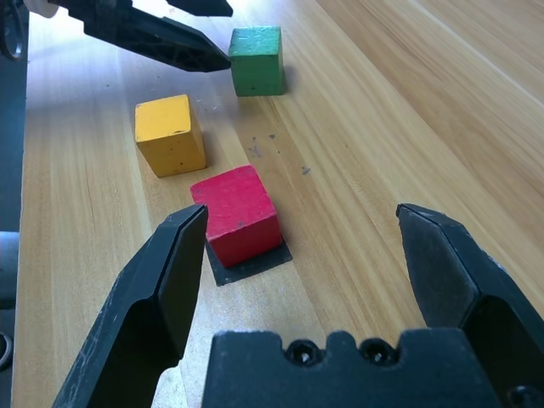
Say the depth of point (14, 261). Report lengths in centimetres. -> 38.7cm.
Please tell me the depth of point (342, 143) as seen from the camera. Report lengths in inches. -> 9.7in.
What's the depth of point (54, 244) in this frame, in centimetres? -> Looks like 22.4cm.
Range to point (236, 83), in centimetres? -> Depth: 26.9cm.
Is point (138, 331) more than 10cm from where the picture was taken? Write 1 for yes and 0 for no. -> 0
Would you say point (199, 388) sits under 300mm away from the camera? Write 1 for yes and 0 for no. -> 1
